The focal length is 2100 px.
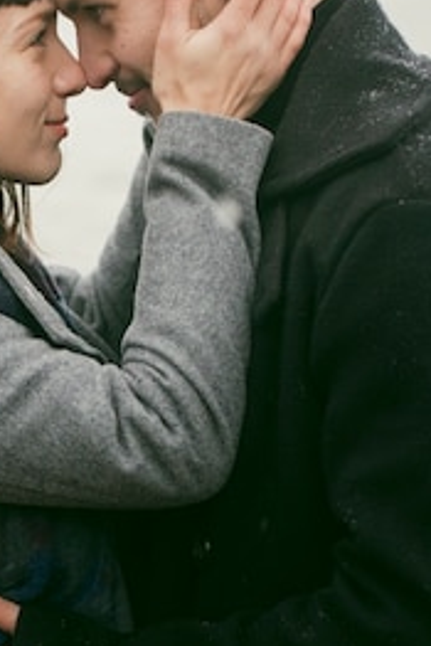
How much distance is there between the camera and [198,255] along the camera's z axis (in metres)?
2.39

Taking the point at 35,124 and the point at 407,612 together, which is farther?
the point at 35,124

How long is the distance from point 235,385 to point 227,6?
0.46 meters

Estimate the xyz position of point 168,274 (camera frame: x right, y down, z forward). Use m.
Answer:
(-0.05, -0.05, 2.39)

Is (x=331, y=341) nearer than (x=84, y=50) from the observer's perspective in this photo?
Yes

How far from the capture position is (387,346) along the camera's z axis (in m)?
2.23

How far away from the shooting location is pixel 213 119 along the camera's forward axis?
8.07 feet

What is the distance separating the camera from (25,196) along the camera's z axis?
109 inches

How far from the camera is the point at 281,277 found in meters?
2.40

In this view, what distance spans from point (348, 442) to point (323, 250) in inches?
8.7

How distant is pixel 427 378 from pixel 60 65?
2.38 ft

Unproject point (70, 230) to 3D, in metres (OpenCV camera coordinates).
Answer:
(-1.05, -0.67, 15.25)

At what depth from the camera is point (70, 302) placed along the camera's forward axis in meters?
3.07

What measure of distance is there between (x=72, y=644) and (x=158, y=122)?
0.63m

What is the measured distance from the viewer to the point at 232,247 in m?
2.40

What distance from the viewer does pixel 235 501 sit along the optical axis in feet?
7.95

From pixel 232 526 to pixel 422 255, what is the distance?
40cm

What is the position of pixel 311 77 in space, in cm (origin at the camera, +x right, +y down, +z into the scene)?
(11, -29, 248)

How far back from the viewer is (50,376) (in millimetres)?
2346

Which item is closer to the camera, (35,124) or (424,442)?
(424,442)

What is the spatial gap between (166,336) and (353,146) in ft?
0.97
